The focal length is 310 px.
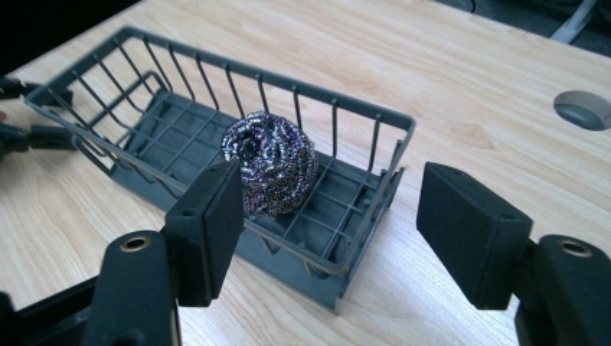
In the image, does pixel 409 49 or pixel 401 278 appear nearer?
pixel 401 278

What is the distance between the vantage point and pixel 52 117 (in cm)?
20.0

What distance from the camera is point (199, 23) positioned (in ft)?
1.356

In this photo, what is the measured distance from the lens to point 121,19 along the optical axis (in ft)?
1.436

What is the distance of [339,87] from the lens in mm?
324

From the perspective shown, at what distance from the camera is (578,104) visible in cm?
28.4

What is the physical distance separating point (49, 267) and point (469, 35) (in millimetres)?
462

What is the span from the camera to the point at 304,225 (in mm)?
206

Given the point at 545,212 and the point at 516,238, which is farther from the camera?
the point at 545,212

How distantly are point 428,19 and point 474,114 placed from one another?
0.153 metres

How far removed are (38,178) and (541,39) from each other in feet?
1.745

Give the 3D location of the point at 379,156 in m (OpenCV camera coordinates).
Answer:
(0.066, -0.015, 0.274)

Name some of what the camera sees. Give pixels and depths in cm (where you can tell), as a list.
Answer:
- scourer (270, 172): 16.0 cm
- basket (216, 68)

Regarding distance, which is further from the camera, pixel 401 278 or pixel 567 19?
pixel 567 19

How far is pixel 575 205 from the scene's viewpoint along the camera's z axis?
0.233 m

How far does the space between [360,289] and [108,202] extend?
227 millimetres

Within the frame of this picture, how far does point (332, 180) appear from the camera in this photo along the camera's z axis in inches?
8.63

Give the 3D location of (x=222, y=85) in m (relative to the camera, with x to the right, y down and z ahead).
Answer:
(-0.090, -0.097, 0.345)
